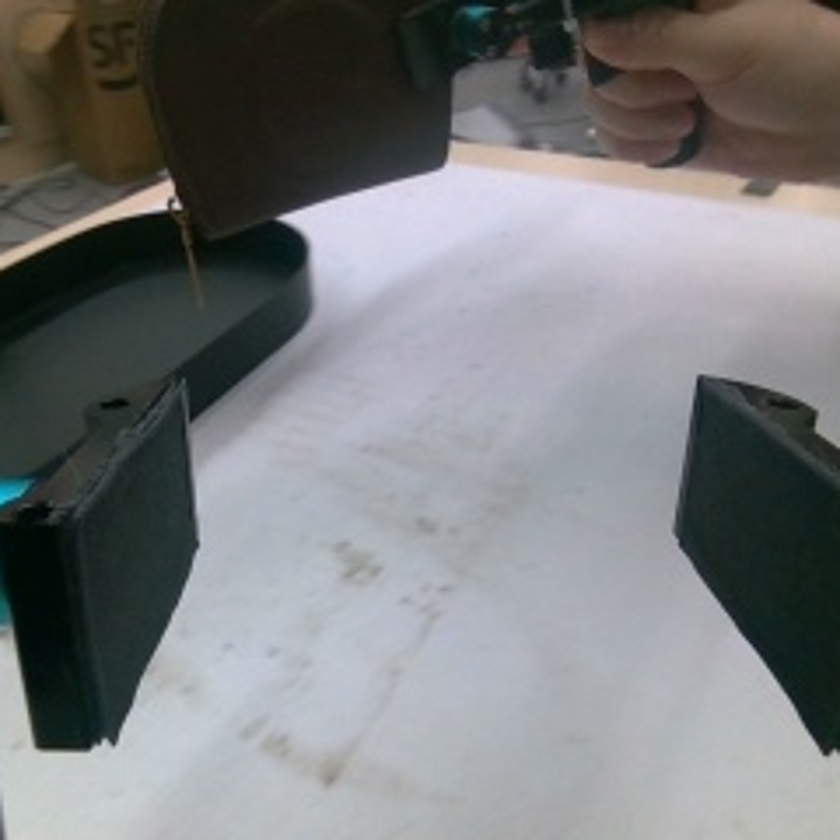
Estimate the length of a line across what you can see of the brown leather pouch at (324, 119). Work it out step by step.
Actual size ≈ 10.2 cm
Opposite edges: (155, 119), (446, 119)
Size in the image = 446 - 155 = 291 px
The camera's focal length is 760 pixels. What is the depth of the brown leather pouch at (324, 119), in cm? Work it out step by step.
Distance = focal length · actual size / size in the image = 760 · 10.2 / 291 = 26.6 cm
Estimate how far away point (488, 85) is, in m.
3.291
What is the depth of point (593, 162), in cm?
60.1
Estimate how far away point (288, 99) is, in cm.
24.7
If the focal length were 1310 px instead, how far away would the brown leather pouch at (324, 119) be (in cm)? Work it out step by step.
Distance = focal length · actual size / size in the image = 1310 · 10.2 / 291 = 45.9 cm
